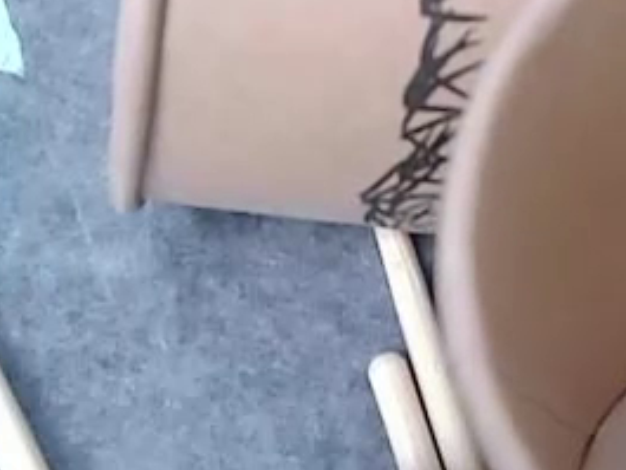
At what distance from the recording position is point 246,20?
107 mm

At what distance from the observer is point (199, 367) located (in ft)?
0.512

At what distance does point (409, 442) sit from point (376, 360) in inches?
0.53

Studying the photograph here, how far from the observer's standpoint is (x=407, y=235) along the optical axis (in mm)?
161

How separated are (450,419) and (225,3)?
2.85 inches

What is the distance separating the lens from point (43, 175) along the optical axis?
16.6 cm

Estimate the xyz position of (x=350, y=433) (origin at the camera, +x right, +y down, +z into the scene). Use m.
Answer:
(0.005, 0.029, 0.153)

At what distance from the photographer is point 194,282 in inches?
6.33

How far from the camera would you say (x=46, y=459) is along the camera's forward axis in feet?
0.496

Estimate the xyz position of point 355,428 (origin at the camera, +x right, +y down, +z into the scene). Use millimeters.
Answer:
(6, 28, 153)

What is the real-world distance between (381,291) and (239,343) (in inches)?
0.88

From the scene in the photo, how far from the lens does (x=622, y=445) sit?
0.454ft

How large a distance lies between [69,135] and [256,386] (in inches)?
1.85

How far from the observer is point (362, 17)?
0.353 ft

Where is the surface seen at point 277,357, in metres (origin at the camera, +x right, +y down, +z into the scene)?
(-0.005, 0.018, 0.157)

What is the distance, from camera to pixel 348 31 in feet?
0.355
